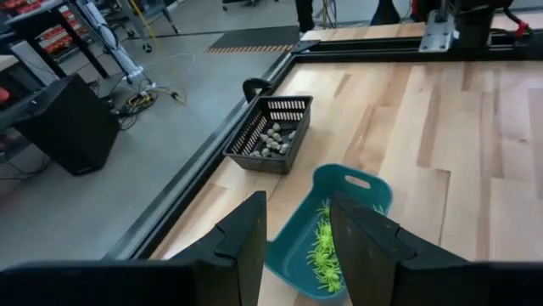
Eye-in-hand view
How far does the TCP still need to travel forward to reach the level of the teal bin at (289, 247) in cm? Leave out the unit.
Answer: 18.6
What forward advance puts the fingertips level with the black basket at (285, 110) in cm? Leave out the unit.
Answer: 42.2
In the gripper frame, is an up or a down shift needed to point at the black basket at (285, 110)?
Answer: down
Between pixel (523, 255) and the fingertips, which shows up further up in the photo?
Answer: the fingertips
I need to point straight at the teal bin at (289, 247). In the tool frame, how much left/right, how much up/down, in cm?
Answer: right 0.9 / down 16.9
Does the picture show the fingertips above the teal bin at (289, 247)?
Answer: yes
